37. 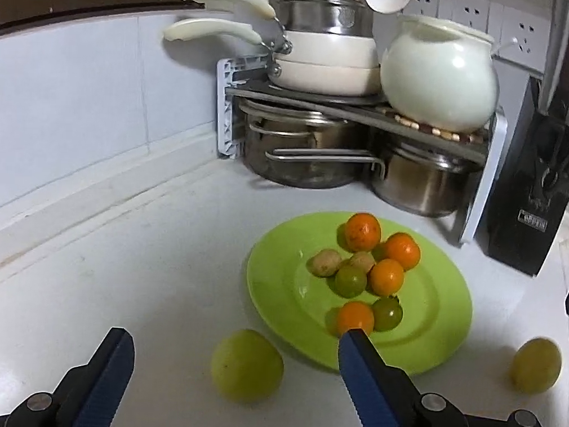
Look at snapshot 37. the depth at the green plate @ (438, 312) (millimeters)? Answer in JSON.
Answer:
{"result_mm": 274}
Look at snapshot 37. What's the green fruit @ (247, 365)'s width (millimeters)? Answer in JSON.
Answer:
{"result_mm": 47}
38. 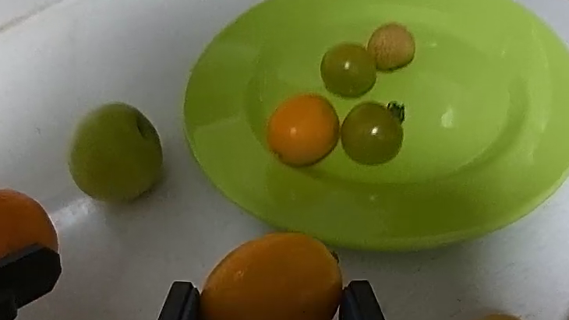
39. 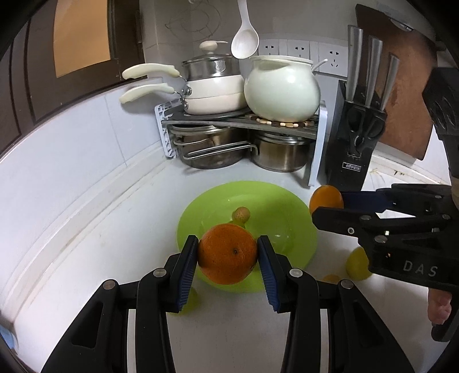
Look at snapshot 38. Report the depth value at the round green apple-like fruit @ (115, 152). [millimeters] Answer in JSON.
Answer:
{"result_mm": 215}
